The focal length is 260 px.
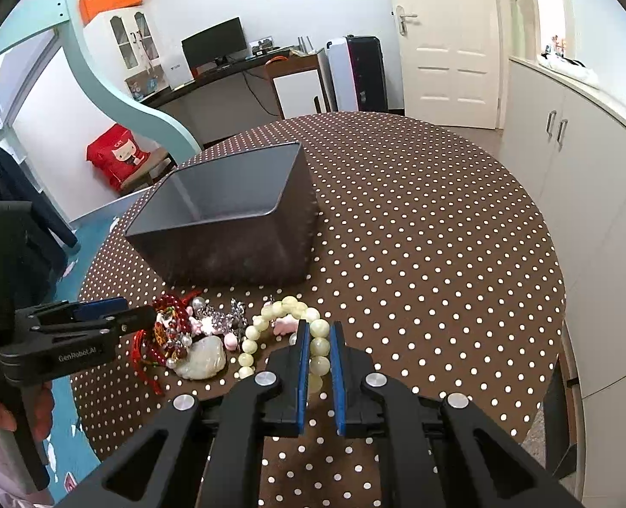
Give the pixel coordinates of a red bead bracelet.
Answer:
(177, 314)

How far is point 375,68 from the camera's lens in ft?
4.27

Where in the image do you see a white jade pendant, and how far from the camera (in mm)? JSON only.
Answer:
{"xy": [203, 357], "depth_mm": 165}

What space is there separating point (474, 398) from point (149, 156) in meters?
2.12

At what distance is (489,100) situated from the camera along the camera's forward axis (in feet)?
5.00

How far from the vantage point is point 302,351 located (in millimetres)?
95

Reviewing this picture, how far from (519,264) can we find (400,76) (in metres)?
2.10

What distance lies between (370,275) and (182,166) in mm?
419

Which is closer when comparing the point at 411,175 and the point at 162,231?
the point at 162,231

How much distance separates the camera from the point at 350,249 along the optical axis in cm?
21.4

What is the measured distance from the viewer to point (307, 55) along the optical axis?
117.7cm

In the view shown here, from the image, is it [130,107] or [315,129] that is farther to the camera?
[130,107]

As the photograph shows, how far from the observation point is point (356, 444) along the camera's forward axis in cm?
11.8

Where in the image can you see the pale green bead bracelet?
(272, 314)

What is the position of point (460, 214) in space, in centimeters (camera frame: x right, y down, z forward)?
(13.4, -3.7, 21.3)

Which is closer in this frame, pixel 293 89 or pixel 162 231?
pixel 162 231

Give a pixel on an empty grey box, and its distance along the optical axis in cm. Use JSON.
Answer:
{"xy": [233, 249], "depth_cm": 18.6}

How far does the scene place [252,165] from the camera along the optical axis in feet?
0.77

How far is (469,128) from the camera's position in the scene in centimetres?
176.7

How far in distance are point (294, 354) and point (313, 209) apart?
168 millimetres

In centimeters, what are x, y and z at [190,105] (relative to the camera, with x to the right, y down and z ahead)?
(-113.7, -138.5, 198.9)
